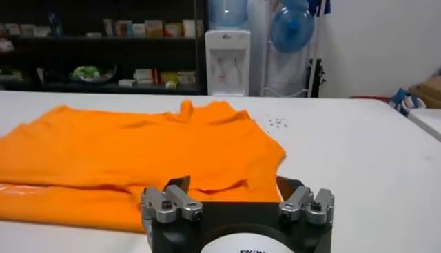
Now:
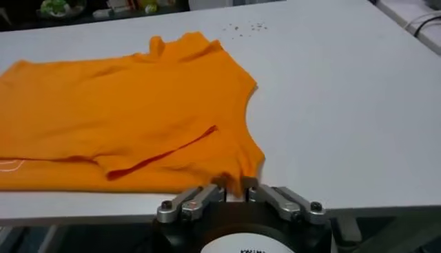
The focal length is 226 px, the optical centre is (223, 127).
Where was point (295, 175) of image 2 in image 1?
out of view
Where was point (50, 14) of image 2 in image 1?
[80, 78]
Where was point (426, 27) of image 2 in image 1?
out of view
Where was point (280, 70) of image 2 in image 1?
[305, 184]
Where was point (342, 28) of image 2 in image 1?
[375, 138]
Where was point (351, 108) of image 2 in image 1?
out of view
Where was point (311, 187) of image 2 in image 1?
out of view
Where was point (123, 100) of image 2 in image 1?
[100, 197]
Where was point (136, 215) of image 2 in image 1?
out of view
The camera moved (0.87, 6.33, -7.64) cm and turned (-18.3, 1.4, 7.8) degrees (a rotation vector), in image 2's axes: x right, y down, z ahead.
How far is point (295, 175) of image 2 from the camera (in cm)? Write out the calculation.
Match in image 1: out of view, so can't triangulate
Depth: about 25.6 cm
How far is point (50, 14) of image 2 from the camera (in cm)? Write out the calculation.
Match in image 1: (80, 78)
Lens distortion: small
Corrected for the turn = (80, 78) rotated by (18.3, -1.4, -7.8) degrees = (43, 17)
Shift in x = 43 - 50 = -7 px, too small to triangulate
Depth: about 168.1 cm
